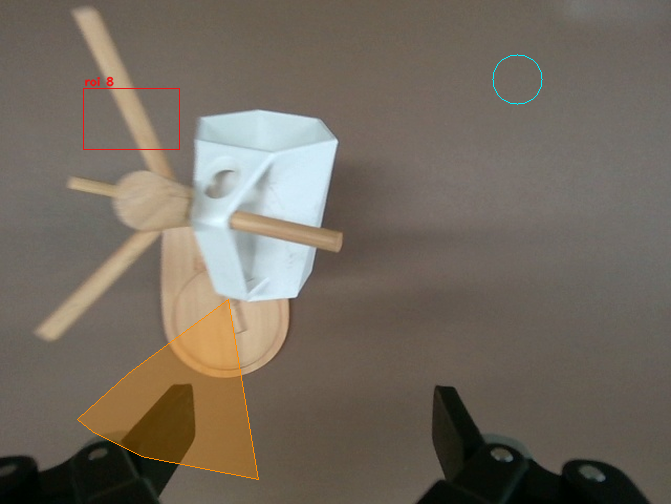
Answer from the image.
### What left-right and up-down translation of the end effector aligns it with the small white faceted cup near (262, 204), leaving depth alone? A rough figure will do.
Left by 3cm, then up by 8cm.

